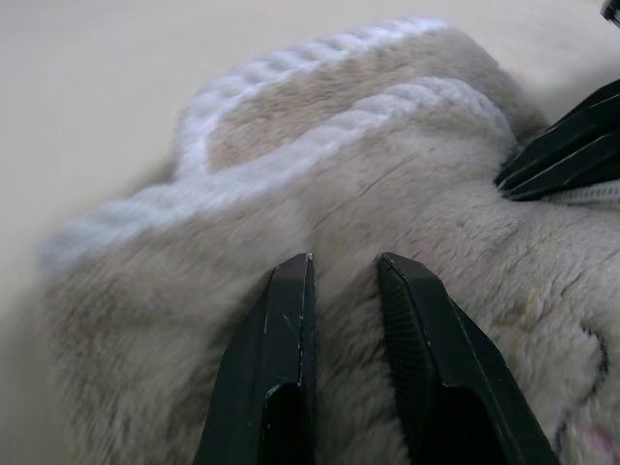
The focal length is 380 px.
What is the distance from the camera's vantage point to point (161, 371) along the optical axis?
73mm

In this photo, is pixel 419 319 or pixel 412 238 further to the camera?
pixel 412 238

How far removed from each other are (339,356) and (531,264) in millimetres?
51

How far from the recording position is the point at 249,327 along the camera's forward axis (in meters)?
0.069

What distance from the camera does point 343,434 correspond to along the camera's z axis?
73 millimetres

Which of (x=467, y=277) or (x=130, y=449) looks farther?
(x=467, y=277)

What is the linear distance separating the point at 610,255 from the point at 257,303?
0.269ft

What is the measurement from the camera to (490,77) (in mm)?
132

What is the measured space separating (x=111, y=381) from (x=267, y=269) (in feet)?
0.130

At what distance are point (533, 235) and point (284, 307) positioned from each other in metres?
0.071

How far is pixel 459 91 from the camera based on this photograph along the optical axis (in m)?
0.124

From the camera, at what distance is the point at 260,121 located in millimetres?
113

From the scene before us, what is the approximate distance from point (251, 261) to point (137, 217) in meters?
0.028

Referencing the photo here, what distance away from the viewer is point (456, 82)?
0.127 m

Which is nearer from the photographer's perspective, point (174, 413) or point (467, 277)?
point (174, 413)

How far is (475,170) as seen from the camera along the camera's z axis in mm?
118

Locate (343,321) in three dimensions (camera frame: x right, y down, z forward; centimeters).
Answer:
(0.8, 2.0, 8.9)

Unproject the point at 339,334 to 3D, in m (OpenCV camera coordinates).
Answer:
(0.007, 0.023, 0.087)

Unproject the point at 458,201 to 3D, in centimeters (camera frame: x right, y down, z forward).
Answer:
(4.3, -1.0, 11.1)

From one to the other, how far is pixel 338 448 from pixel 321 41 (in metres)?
0.118

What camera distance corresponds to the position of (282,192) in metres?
0.103
